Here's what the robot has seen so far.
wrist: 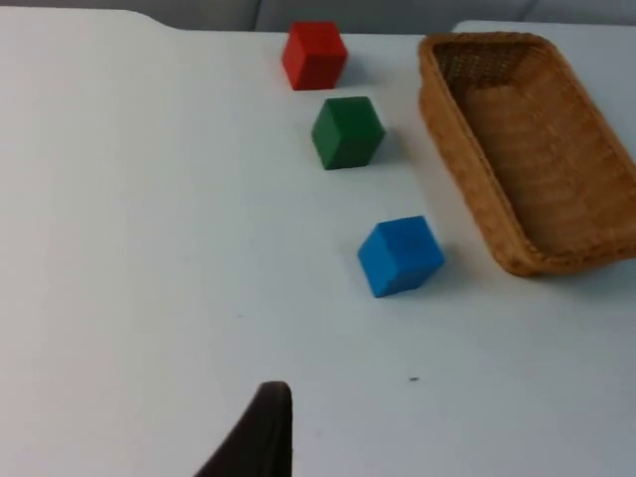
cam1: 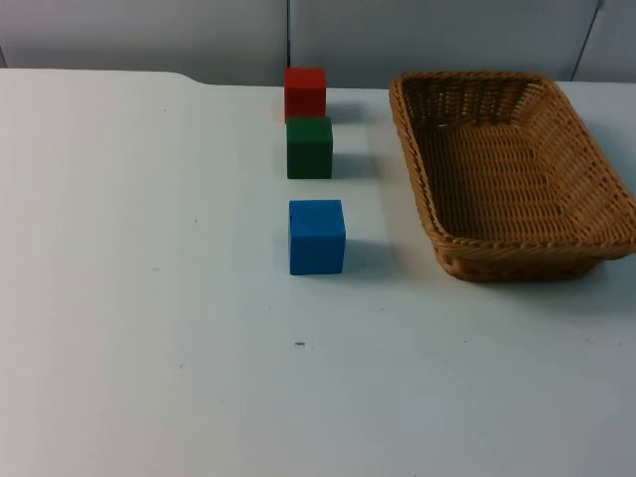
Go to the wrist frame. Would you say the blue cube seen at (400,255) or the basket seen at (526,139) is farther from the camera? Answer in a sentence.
As for the blue cube seen at (400,255) and the basket seen at (526,139), the farther away is the basket.

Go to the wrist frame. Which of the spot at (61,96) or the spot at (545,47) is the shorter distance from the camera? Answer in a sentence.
Looking at the spot at (61,96) and the spot at (545,47), the camera sits closer to the spot at (61,96).

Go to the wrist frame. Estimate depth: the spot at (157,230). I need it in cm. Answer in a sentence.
Looking through the camera, the spot at (157,230) is about 52.1 centimetres away.

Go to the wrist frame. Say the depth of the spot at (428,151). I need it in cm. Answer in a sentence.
From where the picture was taken, the spot at (428,151) is about 67.1 centimetres away.

